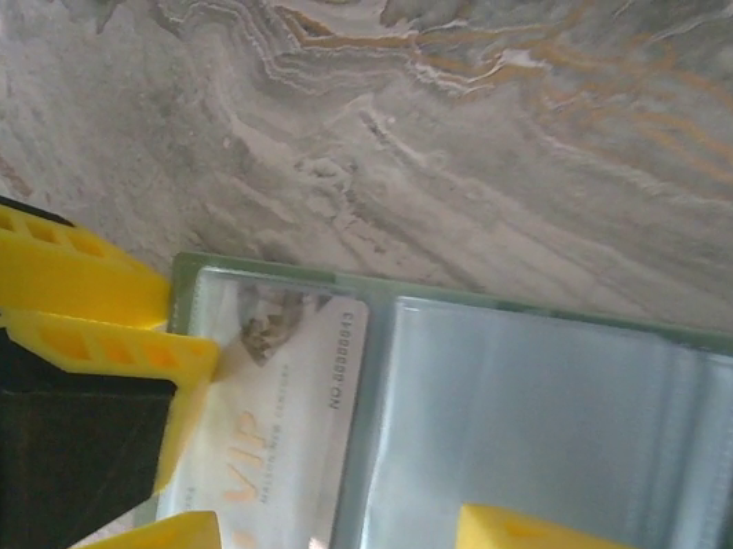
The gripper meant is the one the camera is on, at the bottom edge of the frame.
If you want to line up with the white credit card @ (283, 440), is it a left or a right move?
left
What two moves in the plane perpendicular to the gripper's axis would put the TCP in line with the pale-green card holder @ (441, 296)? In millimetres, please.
26 mm right, 24 mm up
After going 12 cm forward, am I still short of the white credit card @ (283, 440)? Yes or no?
no
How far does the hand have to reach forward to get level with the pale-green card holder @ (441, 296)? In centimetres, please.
5.3 cm
